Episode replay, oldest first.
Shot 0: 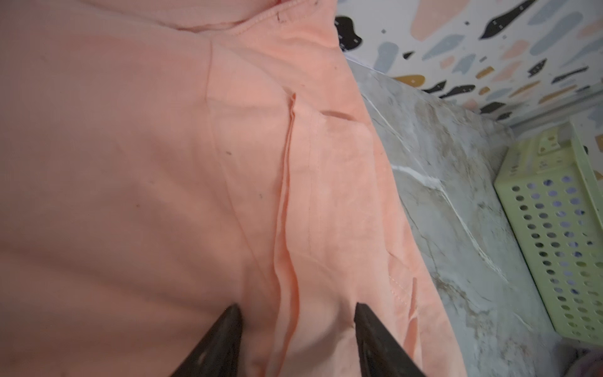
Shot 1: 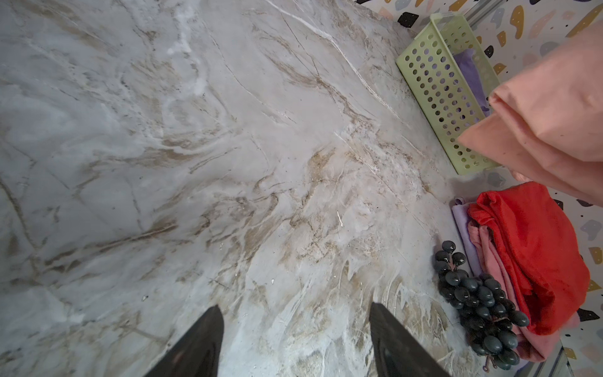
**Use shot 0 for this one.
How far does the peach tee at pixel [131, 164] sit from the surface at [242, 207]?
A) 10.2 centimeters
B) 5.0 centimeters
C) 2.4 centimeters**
B

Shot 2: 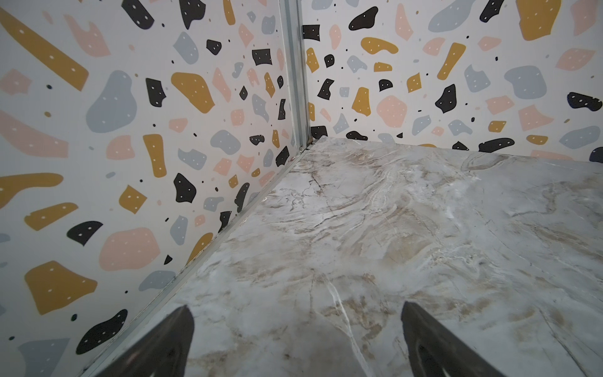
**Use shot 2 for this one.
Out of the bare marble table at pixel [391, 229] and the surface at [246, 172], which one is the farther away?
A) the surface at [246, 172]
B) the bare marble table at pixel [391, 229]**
A

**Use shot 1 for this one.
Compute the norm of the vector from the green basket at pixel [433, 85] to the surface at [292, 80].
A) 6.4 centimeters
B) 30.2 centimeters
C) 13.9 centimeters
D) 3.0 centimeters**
B

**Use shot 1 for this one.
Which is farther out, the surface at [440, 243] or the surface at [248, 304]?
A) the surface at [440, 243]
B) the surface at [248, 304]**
A

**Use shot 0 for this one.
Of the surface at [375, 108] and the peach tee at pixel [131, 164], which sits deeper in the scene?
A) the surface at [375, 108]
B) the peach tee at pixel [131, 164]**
A

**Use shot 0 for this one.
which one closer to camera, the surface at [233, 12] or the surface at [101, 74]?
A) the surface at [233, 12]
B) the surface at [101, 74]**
B

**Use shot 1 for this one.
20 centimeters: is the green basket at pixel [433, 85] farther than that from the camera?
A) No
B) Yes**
B

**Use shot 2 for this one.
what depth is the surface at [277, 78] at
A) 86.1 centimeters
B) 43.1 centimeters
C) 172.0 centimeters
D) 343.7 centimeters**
B

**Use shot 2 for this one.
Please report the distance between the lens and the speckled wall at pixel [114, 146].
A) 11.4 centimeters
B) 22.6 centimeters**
B

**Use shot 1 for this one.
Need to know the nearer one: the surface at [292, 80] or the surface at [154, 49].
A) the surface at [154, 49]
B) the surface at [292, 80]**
A

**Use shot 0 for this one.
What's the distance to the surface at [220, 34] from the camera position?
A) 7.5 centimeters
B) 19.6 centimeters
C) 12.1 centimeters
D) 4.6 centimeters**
C

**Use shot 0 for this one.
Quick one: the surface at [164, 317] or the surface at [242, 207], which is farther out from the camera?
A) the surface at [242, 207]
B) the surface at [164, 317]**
A

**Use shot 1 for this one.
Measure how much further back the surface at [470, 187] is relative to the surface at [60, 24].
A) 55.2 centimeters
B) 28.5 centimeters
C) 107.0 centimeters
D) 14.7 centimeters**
B

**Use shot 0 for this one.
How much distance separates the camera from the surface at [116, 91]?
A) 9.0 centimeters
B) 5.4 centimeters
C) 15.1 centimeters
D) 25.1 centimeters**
A

